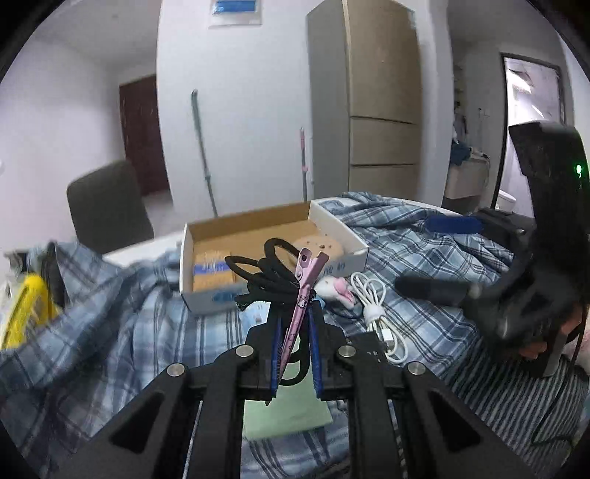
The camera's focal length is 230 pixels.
Find out if point (x=354, y=352) is farther than 200 millimetres from the camera nope
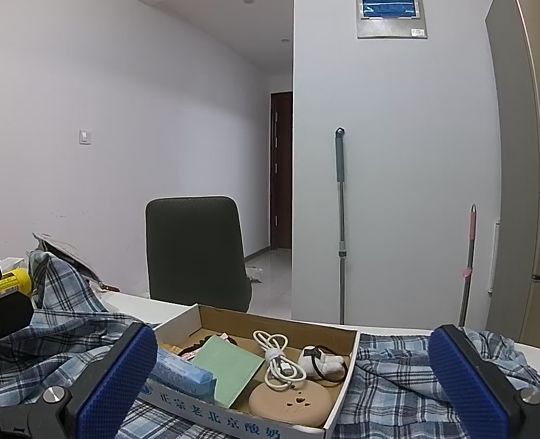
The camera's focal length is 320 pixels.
Find out if point (x=296, y=33) is farther than 3000 millimetres from the camera nope
